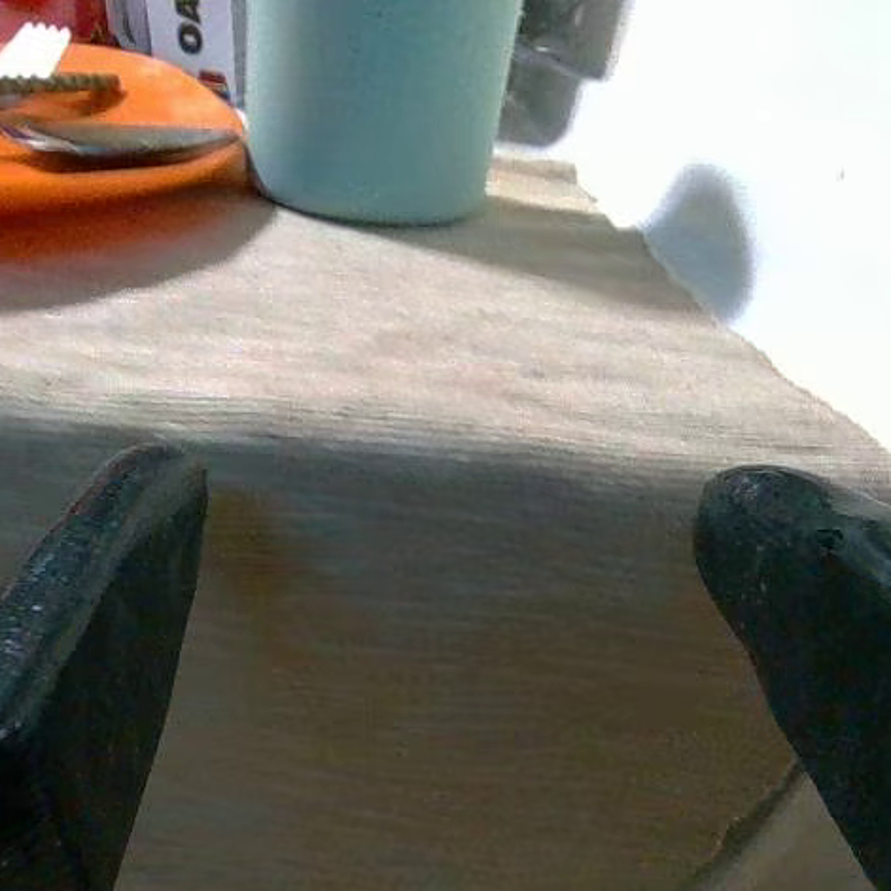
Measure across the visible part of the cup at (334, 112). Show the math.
Actual span ~ 7.8 cm
Opposite edges: (244, 112), (500, 112)
Apparent span = 500 - 244 = 256 px
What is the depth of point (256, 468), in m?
0.119
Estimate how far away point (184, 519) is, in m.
0.090
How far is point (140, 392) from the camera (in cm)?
12.0
